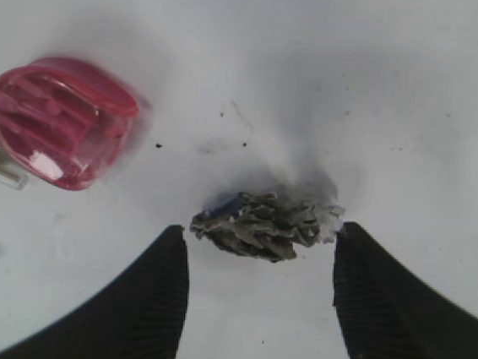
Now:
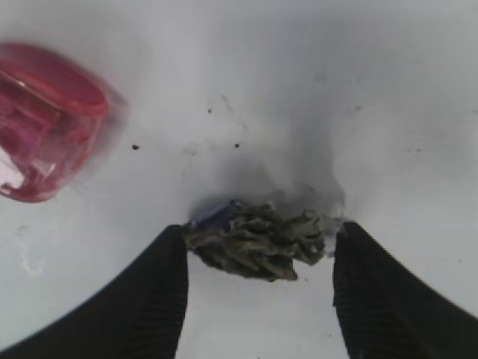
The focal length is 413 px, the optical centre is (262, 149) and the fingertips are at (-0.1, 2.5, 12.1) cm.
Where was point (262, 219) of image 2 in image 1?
[266, 206]
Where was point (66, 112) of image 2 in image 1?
[104, 112]
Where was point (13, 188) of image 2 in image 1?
[58, 177]
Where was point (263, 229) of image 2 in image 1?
[267, 215]
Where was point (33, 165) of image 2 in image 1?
[74, 159]
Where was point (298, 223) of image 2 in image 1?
[297, 212]
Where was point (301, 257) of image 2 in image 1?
[300, 239]
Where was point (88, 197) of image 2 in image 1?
[116, 189]
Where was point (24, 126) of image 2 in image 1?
[70, 125]
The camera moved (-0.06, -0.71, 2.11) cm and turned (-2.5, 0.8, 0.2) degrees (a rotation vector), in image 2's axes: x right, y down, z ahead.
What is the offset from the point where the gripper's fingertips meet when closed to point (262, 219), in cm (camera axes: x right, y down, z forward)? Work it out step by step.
Match in image 1: (266, 206)
Lens distortion: small
With the camera's turn undone = (266, 206) rotated by (2.5, -0.8, -0.2) degrees = (260, 188)
Parallax in y = 188 - 219 = -31 px
Pixels from centre = 188 - 149 = 39 px
Depth = (focal length * move down - pixels from centre * move ahead) / parallax = (413 * (-0.71) - 39 * 2.11) / (-31) = (-293.23 - 82.29) / (-31) = -375.52 / (-31) = 12.1 cm
Right of the camera = (x - centre x) * depth / focal length = (262 - 262) * 12.1 / 413 = 0.0 cm
Down from the camera = (y - centre y) * depth / focal length = (219 - 149) * 12.1 / 413 = 2.1 cm
From the fingertips = (right, down, depth) - fingertips = (0.0, 2.1, 12.1) - (-0.1, 2.5, 12.1) = (0.1, -0.4, 0.0) cm
If I closed now, would that point be between the fingertips? yes
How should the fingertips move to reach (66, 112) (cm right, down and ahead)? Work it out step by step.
Match in image 1: (104, 112)
Lens distortion: small
With the camera's turn undone = (104, 112) rotated by (2.5, -0.8, -0.2) degrees = (96, 94)
Parallax in x = 96 - 66 = 30 px
Pixels from centre = 96 - 262 = -166 px
Depth = (focal length * move right - pixels from centre * move ahead) / parallax = (413 * (-0.06) - (-166) * 2.11) / 30 = (-24.78 - (-350.26)) / 30 = 325.48 / 30 = 10.8 cm
Right of the camera = (x - centre x) * depth / focal length = (66 - 262) * 10.8 / 413 = -5.1 cm
Down from the camera = (y - centre y) * depth / focal length = (112 - 149) * 10.8 / 413 = -1.0 cm
From the fingertips = (right, down, depth) - fingertips = (-5.1, -1.0, 10.8) - (-0.1, 2.5, 12.1) = (-5.0, -3.5, -1.3) cm
If I closed now, would that point be between the fingertips? no
